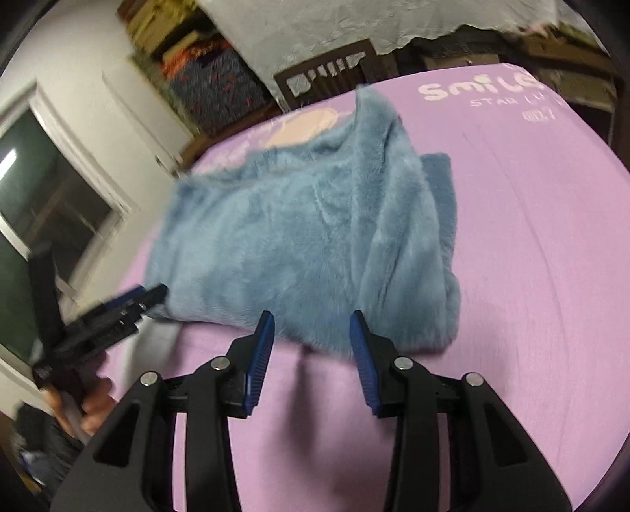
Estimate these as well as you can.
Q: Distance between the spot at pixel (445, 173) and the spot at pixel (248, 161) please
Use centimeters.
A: About 24.4cm
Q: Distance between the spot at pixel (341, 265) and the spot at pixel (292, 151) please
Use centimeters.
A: About 19.8cm
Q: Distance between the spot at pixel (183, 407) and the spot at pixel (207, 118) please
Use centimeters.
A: About 157.5cm
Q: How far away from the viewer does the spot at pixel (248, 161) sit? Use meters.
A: About 0.299m
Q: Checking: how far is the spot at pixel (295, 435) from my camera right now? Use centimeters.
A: About 11.9cm
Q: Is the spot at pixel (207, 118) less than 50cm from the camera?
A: No
